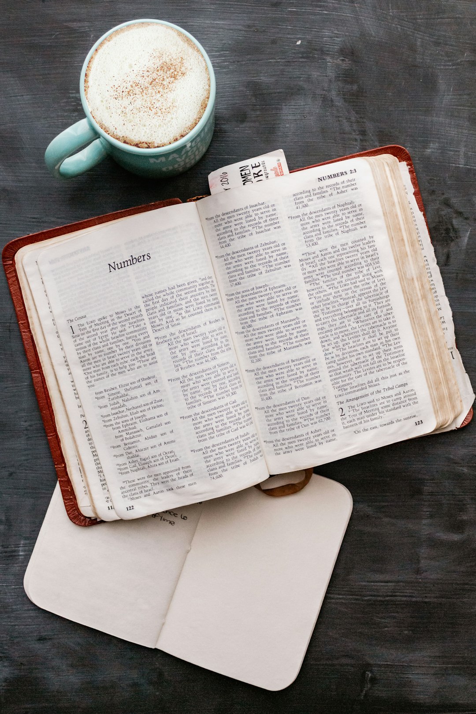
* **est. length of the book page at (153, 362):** 20.7cm
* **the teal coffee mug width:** 11.9cm
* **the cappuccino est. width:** 7.8cm
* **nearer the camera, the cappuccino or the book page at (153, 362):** the cappuccino
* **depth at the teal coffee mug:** 39.0cm
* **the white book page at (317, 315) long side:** 20.6cm
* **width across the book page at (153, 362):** 11.5cm
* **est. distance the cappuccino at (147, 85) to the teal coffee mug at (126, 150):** 4.1cm
